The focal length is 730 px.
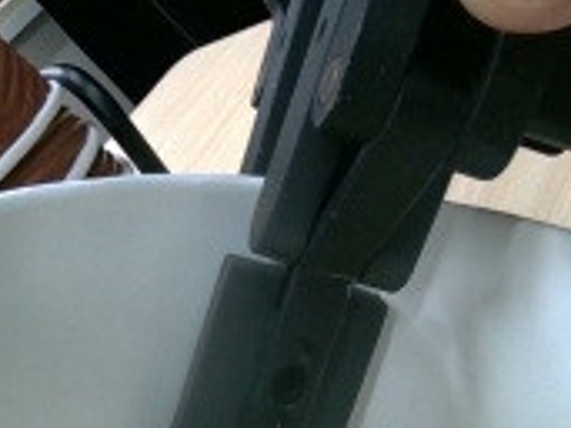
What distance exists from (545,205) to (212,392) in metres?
0.190

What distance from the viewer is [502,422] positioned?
0.313ft

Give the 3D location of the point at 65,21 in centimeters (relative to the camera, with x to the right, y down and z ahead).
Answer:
(-45.3, -39.2, 147.1)

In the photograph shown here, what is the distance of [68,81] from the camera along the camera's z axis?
19.2 cm

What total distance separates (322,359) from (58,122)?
119 millimetres

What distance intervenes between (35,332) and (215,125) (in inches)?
16.51

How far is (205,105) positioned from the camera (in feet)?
1.776

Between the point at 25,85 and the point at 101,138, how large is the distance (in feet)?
0.080

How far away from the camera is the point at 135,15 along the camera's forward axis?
4.971 feet

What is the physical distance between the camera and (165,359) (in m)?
0.093

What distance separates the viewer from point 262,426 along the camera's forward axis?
8.9 cm

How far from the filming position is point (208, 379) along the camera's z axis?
8.7 cm

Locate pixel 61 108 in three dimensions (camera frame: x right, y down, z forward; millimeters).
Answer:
(-57, -27, 182)

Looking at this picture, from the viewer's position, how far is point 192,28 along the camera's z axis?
5.119 feet

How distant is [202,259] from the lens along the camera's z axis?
0.317 feet

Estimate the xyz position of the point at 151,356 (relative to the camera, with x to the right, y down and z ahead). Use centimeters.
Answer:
(-1.8, 1.9, 9.2)
